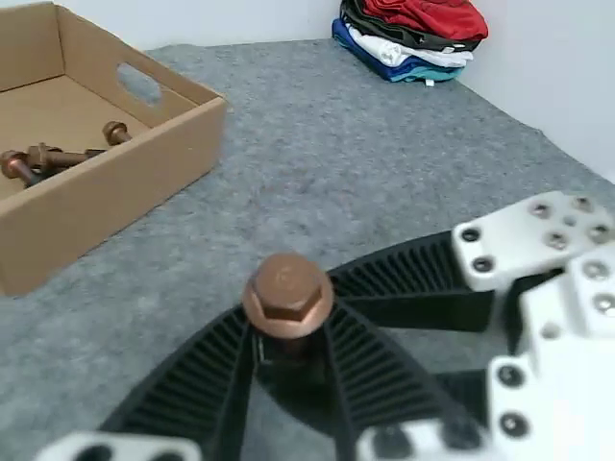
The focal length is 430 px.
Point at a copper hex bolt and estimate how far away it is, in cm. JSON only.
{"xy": [116, 133], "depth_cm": 35.3}
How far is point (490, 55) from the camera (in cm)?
65.1
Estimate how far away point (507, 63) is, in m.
0.64
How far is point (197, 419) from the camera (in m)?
0.08
